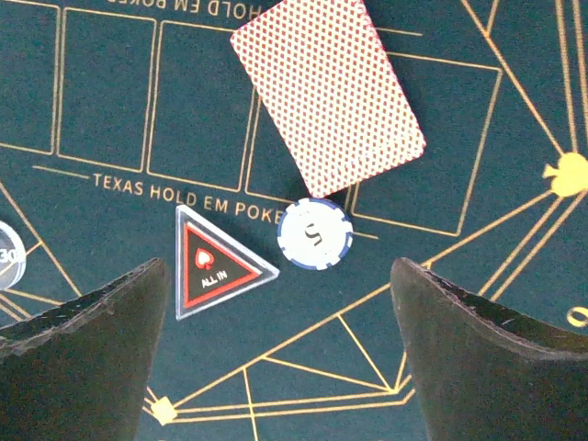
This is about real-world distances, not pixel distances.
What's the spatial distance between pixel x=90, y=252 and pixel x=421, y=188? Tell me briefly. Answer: Approximately 21.1 cm.
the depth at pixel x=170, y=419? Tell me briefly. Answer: About 27.1 cm from the camera.
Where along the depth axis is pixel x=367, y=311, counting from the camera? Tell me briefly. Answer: The depth is 23.6 cm.
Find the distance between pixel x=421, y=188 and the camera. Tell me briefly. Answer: I'd estimate 21.9 cm.
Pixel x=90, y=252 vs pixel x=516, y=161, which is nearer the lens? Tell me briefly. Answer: Pixel x=516, y=161 is in front.
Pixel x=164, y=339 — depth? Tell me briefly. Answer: It's about 26.0 cm away.
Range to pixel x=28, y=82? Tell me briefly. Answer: It's roughly 24.1 cm from the lens.
